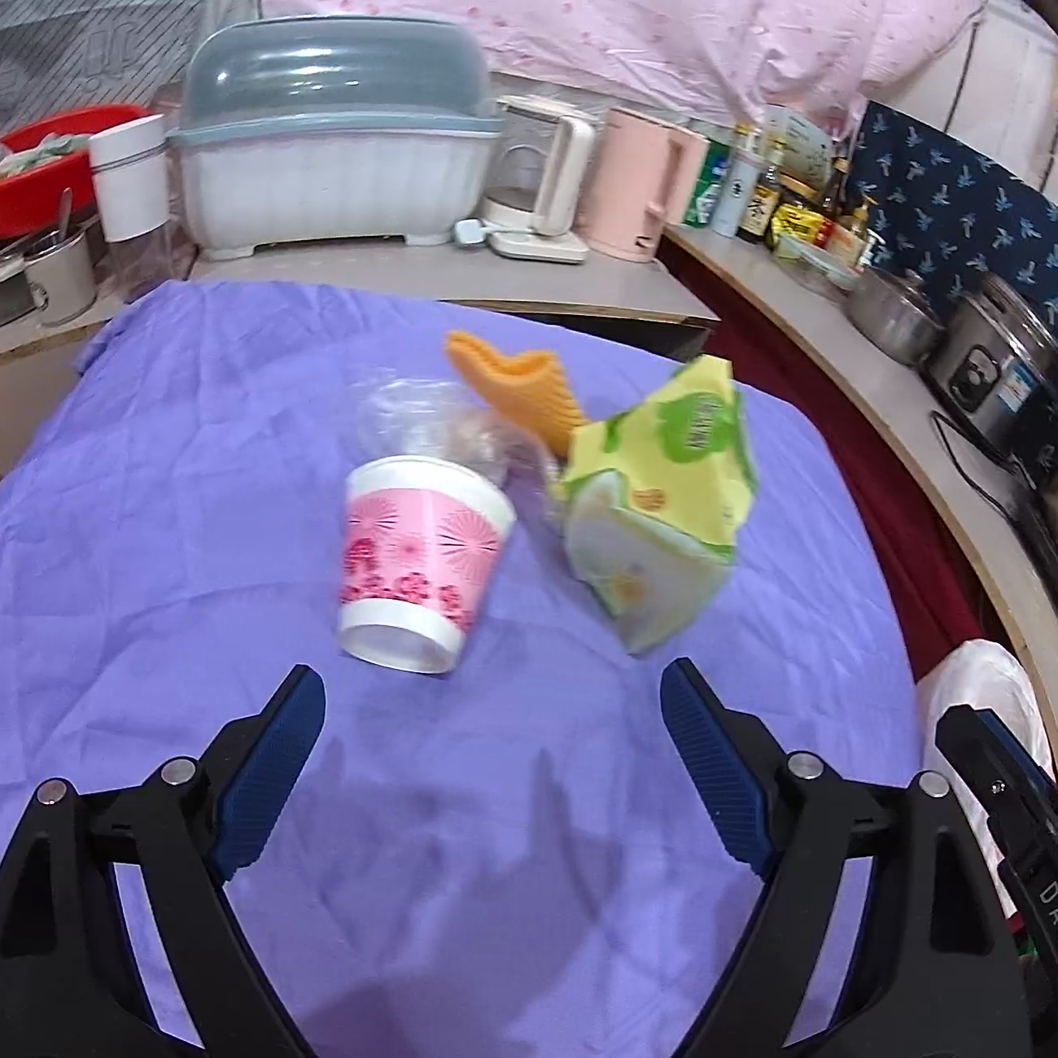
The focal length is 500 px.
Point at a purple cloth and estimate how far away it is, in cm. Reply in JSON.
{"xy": [494, 865], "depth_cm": 17.3}
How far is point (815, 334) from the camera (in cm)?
54.4
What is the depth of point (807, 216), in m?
0.71
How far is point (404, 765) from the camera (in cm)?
19.2
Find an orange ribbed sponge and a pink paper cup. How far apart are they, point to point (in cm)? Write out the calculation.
Orange ribbed sponge: pixel (526, 387), depth: about 20.0 cm
Pink paper cup: pixel (430, 526), depth: about 20.9 cm
Offset in the image plane: about 7.0 cm
Depth offset = 20.9 - 20.0 = 0.9 cm
Distance = sqrt(offset in the image plane^2 + depth offset^2) = sqrt(7.0^2 + 0.9^2) = 7.1 cm
